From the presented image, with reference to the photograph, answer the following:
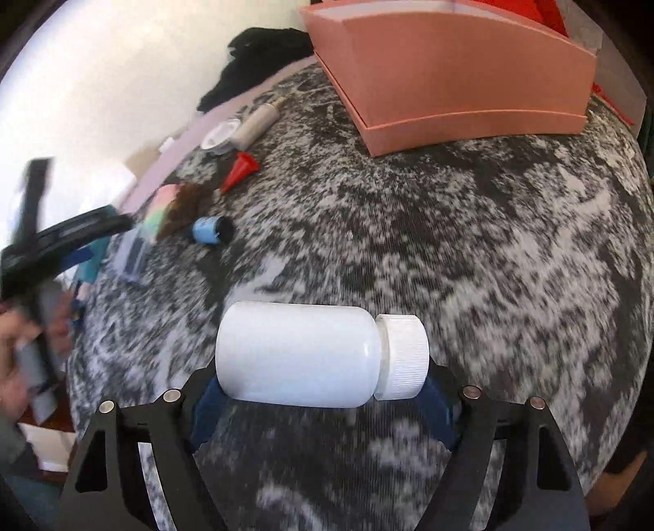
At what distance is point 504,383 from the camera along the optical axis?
0.366 feet

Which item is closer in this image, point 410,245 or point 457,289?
point 457,289

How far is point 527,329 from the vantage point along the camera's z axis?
0.117 meters

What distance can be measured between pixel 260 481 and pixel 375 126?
0.957ft

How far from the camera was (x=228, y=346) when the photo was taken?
0.264ft

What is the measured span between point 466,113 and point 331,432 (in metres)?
0.273

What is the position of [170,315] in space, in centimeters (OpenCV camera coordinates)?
(-14.7, 3.8, 21.1)

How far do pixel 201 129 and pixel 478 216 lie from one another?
48.6 centimetres

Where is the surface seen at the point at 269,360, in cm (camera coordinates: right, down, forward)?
(-1.7, 2.8, 8.0)

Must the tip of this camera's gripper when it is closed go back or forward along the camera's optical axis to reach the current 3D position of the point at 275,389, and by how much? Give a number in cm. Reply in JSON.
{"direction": "back", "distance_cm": 5.0}

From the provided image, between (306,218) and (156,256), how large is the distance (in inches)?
7.72

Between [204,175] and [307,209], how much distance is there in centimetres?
18.4

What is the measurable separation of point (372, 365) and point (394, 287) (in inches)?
3.39

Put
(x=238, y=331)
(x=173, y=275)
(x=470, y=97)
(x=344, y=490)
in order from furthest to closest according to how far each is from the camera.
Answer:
(x=173, y=275)
(x=470, y=97)
(x=344, y=490)
(x=238, y=331)

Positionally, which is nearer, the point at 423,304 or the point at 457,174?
the point at 423,304

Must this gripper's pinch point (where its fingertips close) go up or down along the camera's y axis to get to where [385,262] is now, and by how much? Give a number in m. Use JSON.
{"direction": "up", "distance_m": 0.047}

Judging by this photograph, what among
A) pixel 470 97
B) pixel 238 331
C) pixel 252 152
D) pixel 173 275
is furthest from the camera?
pixel 252 152

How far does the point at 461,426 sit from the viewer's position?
0.058 metres

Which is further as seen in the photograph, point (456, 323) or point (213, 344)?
point (213, 344)

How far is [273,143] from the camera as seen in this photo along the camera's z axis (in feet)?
0.871

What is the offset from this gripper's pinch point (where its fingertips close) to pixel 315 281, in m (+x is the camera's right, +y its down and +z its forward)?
(-0.005, -0.034, 0.049)

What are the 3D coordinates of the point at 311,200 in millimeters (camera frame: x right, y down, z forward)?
(-8, -66, 210)

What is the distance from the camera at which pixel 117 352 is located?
219 millimetres

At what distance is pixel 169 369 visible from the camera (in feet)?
0.613

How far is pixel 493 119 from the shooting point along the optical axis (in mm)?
161

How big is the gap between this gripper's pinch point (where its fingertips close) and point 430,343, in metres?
0.066

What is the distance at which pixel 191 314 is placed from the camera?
203 mm
